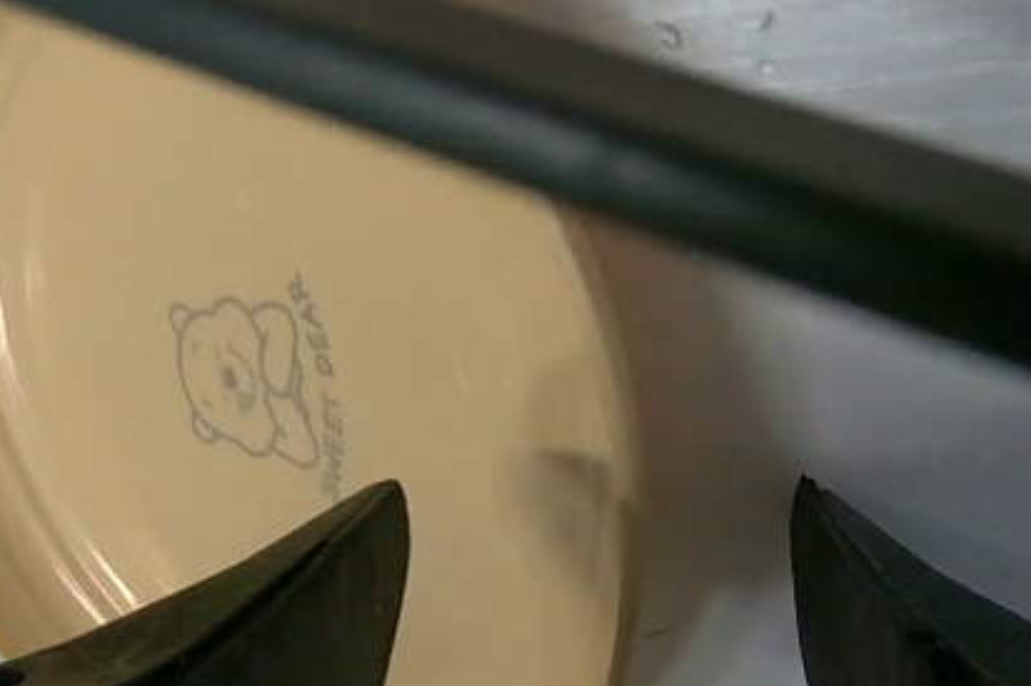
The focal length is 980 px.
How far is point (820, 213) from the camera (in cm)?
13.1
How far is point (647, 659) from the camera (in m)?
0.171
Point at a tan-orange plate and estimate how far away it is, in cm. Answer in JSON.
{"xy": [158, 310], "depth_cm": 19.5}
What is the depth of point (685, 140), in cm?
13.6
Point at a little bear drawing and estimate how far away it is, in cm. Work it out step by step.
Location: (238, 350)
Edges: (229, 301), (257, 455)
Apparent size = sqrt((257 - 229)**2 + (455 - 301)**2) = 157 px
Actual size ~ 3.1 cm
Distance = focal length * actual size / apparent size = 980 * 3.1 / 157 = 19.4 cm
